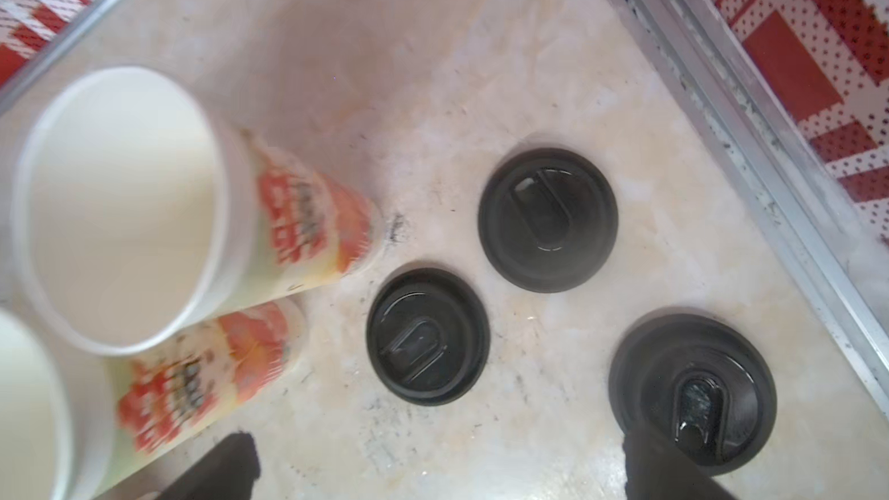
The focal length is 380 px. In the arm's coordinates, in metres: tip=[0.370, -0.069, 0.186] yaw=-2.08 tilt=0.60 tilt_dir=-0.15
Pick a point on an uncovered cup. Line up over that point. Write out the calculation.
Uncovered cup: at (23, 428)
Spot straight below the gripper: (496, 348)
Error right in the image ≈ -0.168 m
Error up in the image ≈ -0.011 m
Image right, in the arm's axes = (cos(yaw), sin(yaw)) = (cos(-2.08), sin(-2.08)) = (-0.487, -0.873)
Image up, in the arm's axes = (-sin(yaw), cos(yaw)) = (0.873, -0.487)
Move = error right × image right + error up × image up = -0.168 × (-0.487, -0.873) + (-0.011) × (0.873, -0.487) = (0.072, 0.152) m
Goal = tip + move = (0.370, -0.069) + (0.072, 0.152) = (0.442, 0.083) m
Length of the move = √(0.072² + 0.152²) = 0.168 m
Lined up before the move (within 0.02 m)? 0.168 ≥ 0.02, so no
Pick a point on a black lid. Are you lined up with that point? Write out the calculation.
Black lid: at (691, 381)
Spot straight below the gripper: (496, 348)
Error right in the image ≈ 0.114 m
Error up in the image ≈ -0.011 m
Image right, in the arm's axes = (cos(yaw), sin(yaw)) = (cos(-2.08), sin(-2.08)) = (-0.487, -0.873)
Image up, in the arm's axes = (-sin(yaw), cos(yaw)) = (0.873, -0.487)
Move = error right × image right + error up × image up = 0.114 × (-0.487, -0.873) + (-0.011) × (0.873, -0.487) = (-0.065, -0.094) m
Goal = tip + move = (0.370, -0.069) + (-0.065, -0.094) = (0.305, -0.163) m
Length of the move = √((-0.065)² + (-0.094)²) = 0.114 m
Lined up (within 0.02 m)? 0.114 ≥ 0.02, so no
